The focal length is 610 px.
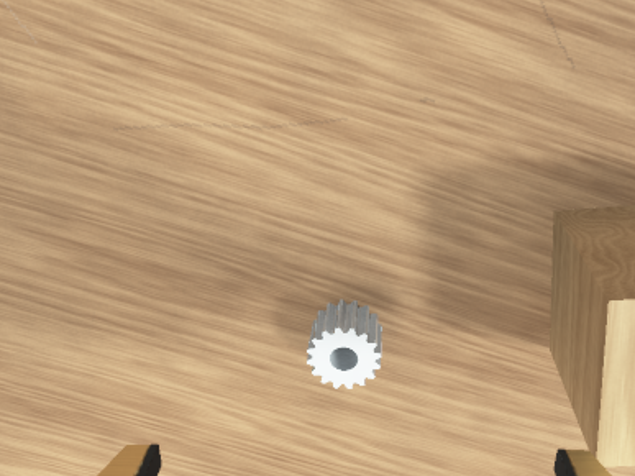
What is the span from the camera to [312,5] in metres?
0.140

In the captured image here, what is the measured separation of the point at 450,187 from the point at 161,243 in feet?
0.265

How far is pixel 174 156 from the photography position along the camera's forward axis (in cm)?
16.0

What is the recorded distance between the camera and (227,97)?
15.2cm

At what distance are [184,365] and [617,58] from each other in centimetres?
14.7

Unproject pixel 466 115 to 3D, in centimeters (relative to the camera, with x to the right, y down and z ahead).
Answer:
(3.7, -3.0, 14.7)

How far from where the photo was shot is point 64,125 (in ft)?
0.525

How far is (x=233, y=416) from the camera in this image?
0.647ft

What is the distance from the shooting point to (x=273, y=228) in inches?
6.55

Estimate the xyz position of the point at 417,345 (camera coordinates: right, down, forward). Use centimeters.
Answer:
(3.0, 3.2, 17.8)

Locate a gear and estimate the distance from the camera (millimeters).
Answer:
(345, 332), 162 millimeters

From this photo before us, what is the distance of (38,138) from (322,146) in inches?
2.89

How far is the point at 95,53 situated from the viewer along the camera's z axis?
15.1cm

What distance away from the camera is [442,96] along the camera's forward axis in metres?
0.145

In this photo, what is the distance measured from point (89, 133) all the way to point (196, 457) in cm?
11.1
